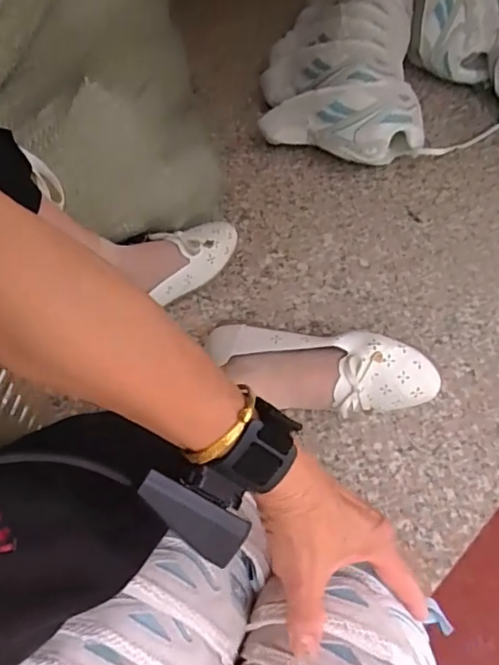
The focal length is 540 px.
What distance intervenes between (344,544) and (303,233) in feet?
1.645

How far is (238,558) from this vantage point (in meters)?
0.407

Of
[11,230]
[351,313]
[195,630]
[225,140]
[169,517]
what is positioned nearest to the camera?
[11,230]

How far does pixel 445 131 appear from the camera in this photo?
0.908m

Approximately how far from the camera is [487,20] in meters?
0.939

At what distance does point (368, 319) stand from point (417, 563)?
283mm

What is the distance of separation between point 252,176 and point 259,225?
99 mm

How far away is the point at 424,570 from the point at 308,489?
0.271m

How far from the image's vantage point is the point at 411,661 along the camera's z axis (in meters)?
0.330

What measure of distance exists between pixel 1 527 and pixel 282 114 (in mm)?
696

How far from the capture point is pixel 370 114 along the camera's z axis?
0.738 meters

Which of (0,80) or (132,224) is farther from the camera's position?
(132,224)

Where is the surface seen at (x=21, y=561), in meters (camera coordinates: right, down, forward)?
(-0.106, 0.107, 0.246)

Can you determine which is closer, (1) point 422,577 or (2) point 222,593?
(2) point 222,593

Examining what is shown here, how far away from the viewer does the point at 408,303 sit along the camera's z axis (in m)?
0.687

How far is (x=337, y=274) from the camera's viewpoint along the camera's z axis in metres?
0.709

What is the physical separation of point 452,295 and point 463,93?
1.543ft

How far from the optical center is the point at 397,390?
0.542m

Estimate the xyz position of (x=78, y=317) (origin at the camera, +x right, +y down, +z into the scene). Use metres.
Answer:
(-0.071, -0.006, 0.223)

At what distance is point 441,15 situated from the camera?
0.921 meters

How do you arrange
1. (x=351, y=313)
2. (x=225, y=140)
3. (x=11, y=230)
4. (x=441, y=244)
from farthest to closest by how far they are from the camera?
(x=225, y=140) > (x=441, y=244) > (x=351, y=313) > (x=11, y=230)

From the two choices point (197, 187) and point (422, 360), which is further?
point (197, 187)

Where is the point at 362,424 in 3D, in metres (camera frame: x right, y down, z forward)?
(0.121, 0.098, 0.580)
